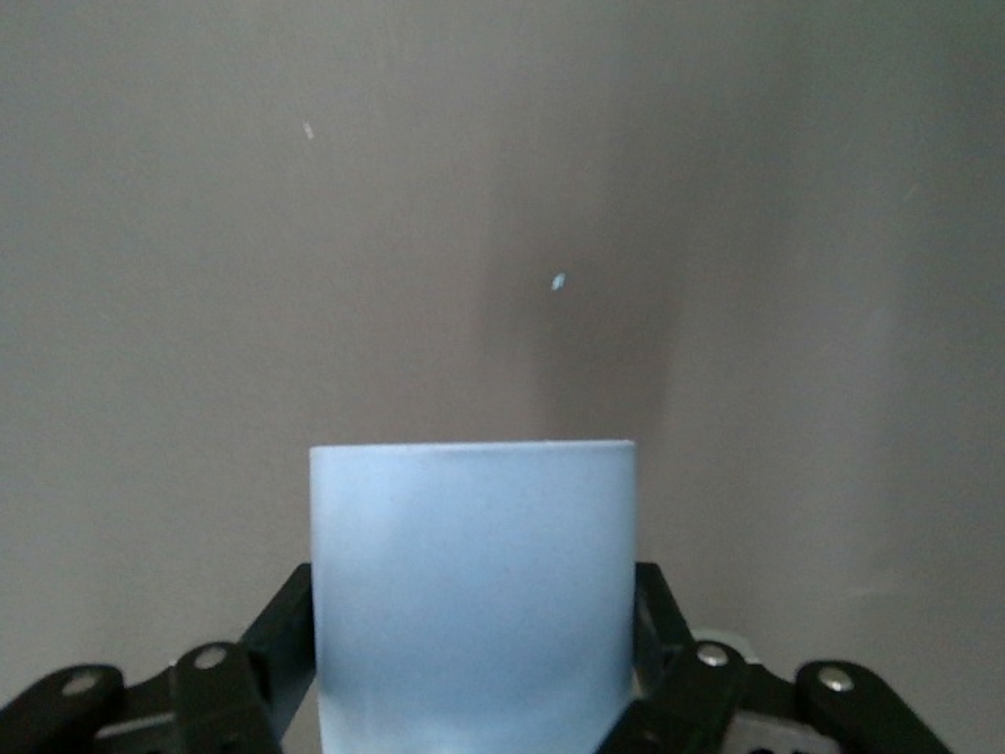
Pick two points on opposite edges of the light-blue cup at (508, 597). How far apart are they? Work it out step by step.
True size: about 6.6 cm
Endpoints: (314, 597), (632, 597)
Size in pixels = 632 - 314 = 318 px
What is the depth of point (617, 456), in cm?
12.5
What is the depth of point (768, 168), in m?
0.35
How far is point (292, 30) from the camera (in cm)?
31.9
